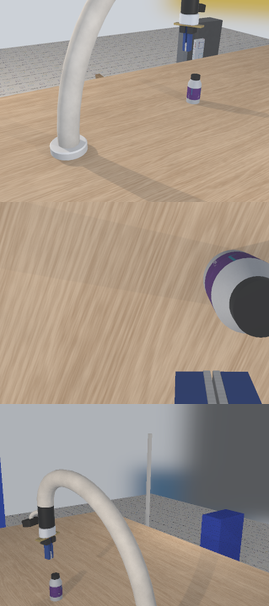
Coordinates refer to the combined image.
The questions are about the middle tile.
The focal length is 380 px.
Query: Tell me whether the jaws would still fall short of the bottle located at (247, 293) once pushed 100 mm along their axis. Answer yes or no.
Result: No
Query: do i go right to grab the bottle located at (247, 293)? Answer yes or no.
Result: Yes
